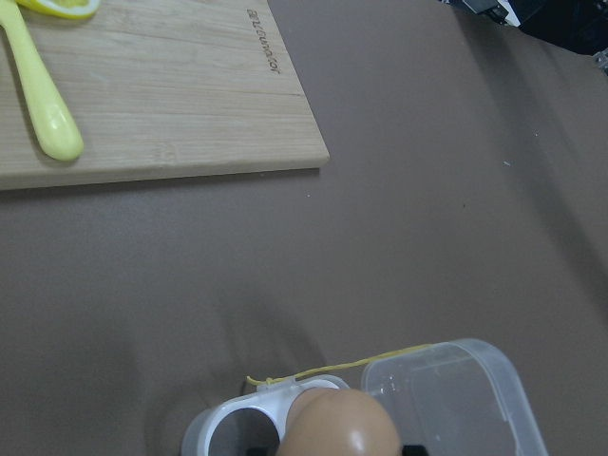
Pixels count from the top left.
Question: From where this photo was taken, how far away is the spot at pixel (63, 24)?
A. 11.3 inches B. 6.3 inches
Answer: A.

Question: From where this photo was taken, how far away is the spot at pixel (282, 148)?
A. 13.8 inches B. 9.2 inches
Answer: A.

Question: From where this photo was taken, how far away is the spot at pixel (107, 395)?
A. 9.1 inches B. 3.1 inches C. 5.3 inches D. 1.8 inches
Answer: A.

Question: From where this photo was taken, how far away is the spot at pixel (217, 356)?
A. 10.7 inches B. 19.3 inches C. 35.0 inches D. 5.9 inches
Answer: A.

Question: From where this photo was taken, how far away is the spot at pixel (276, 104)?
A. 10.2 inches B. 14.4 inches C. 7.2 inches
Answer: B.

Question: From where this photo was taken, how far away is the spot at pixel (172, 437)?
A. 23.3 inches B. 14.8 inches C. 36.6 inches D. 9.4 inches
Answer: D.

